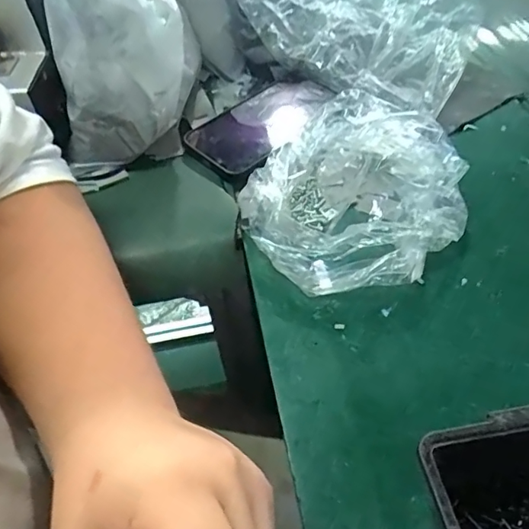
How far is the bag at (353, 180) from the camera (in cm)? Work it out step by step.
Endpoints: (438, 123), (285, 277)
Real size: about 16.2 cm
Apparent size = sqrt((438 - 285)^2 + (277 - 123)^2) = 217 px
Focal length: about 500 px
Distance = focal length * real size / apparent size = 500 * 16.2 / 217 = 37.3 cm
